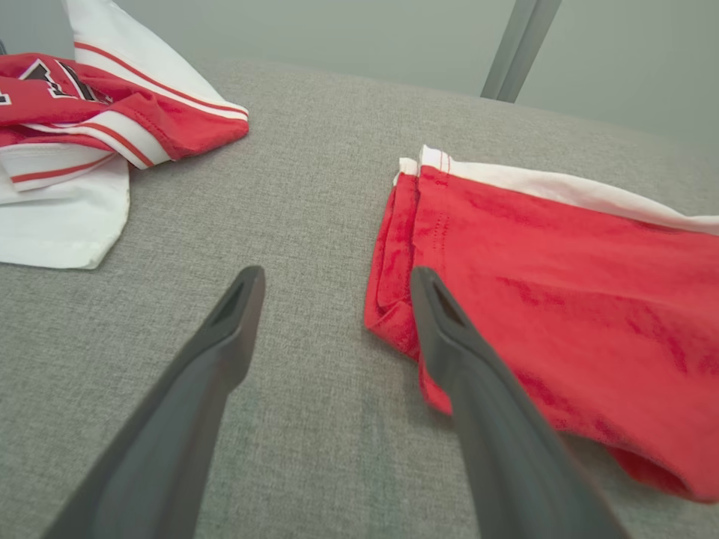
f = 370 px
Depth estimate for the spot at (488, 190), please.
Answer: Approx. 0.217 metres
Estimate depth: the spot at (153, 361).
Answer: Approx. 0.140 metres
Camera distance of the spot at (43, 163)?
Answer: Approx. 0.165 metres
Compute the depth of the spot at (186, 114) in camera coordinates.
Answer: Approx. 0.223 metres
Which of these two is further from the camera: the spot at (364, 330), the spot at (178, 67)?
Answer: The spot at (178, 67)
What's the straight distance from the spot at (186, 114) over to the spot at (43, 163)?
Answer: Approx. 0.088 metres
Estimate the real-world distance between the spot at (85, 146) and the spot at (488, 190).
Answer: Approx. 0.221 metres
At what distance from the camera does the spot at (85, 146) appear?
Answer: Approx. 0.173 metres
